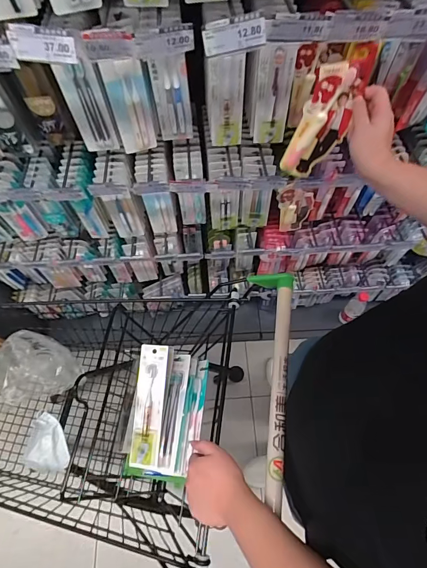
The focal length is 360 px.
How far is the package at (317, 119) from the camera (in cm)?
61.6
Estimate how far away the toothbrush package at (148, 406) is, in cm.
71.8
